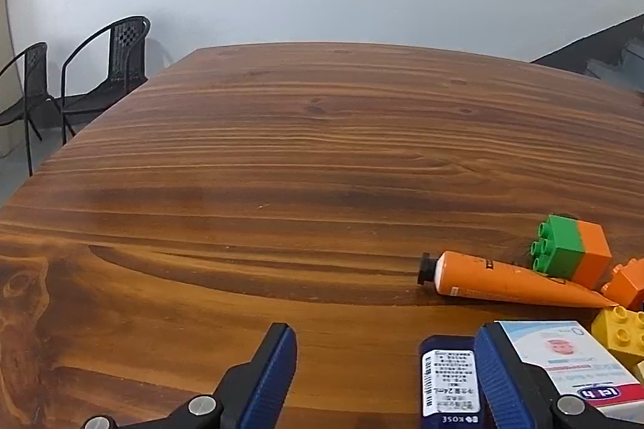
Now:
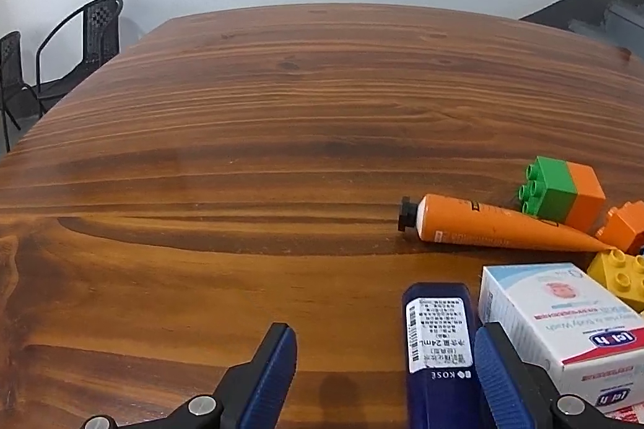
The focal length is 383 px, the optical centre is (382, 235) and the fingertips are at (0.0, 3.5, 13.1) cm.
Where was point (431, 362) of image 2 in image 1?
[443, 407]
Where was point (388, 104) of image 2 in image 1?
[410, 154]
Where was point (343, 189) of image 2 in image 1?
[366, 240]
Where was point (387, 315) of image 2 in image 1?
[405, 363]
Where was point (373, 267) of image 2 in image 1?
[393, 318]
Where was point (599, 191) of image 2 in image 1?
[605, 249]
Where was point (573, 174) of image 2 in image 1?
[582, 232]
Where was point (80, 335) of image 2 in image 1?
[110, 362]
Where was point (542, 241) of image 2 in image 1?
[549, 298]
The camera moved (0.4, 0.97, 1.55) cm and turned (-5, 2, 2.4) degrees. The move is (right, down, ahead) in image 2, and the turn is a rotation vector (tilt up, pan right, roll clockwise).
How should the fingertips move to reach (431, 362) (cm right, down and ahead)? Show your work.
In image 1: (443, 407)
Lens distortion: too large to triangulate
Depth ~ 12.6 cm
Right of the camera ~ 1.7 cm
Down from the camera ~ 4.4 cm
Offset = (right, down, depth) - fingertips = (1.7, 4.4, 12.6) - (0.0, 3.5, 13.1) = (1.7, 0.9, -0.5) cm
Would the fingertips close on that exact spot? yes
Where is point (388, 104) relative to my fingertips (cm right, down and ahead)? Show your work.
In image 1: (410, 154)
Lens distortion: too large to triangulate
Depth ~ 30.4 cm
Right of the camera ~ 0.5 cm
Down from the camera ~ -10.8 cm
Offset = (right, down, depth) - fingertips = (0.5, -10.8, 30.4) - (0.0, 3.5, 13.1) = (0.5, -14.3, 17.3) cm
Would the fingertips close on that exact spot? no
